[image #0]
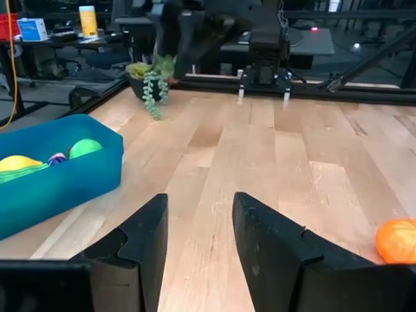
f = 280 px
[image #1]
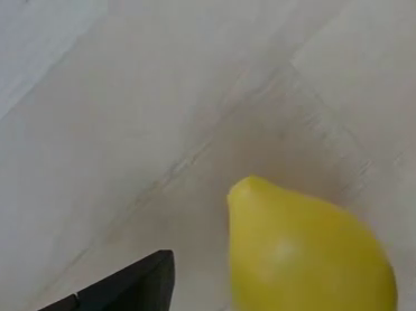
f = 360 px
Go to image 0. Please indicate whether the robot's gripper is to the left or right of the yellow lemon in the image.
right
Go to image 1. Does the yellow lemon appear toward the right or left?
right
